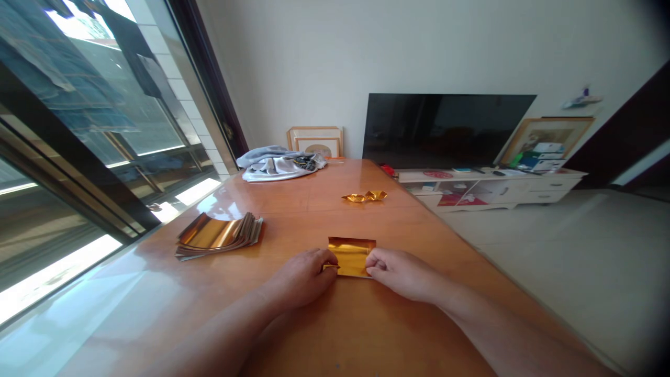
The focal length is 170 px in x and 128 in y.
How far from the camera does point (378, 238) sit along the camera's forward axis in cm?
41.8

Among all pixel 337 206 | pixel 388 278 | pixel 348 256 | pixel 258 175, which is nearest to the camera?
pixel 388 278

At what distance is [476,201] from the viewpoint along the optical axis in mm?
1728

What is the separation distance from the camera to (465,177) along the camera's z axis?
1.480 m

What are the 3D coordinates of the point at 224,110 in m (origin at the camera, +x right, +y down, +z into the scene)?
(-0.734, -0.725, 1.096)

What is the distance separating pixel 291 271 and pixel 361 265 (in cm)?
15.8

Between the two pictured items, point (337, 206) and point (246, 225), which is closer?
point (246, 225)

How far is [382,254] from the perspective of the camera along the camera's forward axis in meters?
0.292

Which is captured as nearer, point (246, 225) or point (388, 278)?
point (388, 278)

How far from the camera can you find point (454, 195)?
1962 millimetres

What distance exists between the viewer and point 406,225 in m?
0.465

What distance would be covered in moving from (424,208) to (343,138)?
1189 millimetres

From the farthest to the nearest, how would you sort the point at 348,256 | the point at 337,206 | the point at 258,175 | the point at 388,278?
the point at 258,175, the point at 337,206, the point at 348,256, the point at 388,278

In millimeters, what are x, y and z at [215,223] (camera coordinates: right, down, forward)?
(-300, 99, 413)

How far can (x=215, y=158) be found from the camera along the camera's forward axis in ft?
4.538

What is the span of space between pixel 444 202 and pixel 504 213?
788 mm

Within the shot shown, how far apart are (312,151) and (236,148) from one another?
593 millimetres

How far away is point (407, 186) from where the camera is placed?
153.6cm

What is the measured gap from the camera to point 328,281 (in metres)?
0.263

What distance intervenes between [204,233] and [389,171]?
133.4cm

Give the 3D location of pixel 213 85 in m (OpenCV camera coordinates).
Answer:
(-0.737, -0.859, 1.001)

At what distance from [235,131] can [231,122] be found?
7.3 cm

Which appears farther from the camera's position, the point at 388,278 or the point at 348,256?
the point at 348,256
